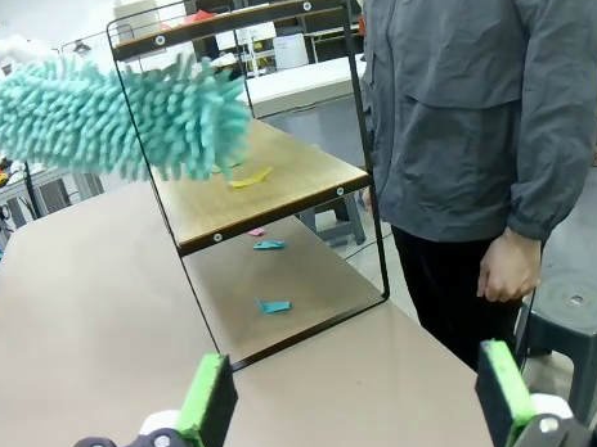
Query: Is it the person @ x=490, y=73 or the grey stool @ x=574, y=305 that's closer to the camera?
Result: The person.
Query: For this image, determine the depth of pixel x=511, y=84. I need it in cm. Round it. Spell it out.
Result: Fifty centimetres.
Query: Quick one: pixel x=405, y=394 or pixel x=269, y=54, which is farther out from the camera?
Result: Pixel x=269, y=54.
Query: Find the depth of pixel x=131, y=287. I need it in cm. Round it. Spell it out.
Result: Sixty-eight centimetres.
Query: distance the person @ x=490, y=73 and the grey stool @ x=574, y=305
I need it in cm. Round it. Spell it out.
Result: Seventy-nine centimetres.
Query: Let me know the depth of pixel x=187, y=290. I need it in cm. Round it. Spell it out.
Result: Sixty-four centimetres.
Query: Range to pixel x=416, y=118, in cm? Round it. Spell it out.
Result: Fifty-nine centimetres.
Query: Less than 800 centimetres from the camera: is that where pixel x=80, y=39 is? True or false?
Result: True.
